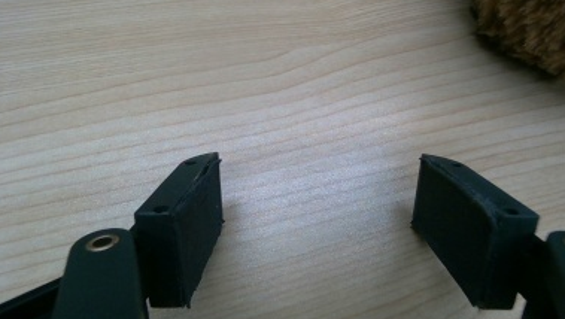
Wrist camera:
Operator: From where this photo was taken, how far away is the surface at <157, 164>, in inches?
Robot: 4.6 inches
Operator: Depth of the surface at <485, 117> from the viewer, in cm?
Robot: 12.8 centimeters
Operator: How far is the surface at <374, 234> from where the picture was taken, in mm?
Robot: 104 millimeters
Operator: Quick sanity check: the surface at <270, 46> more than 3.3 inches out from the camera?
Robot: Yes
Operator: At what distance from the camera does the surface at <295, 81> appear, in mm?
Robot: 137 millimeters
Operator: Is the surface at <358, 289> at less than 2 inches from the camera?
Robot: No
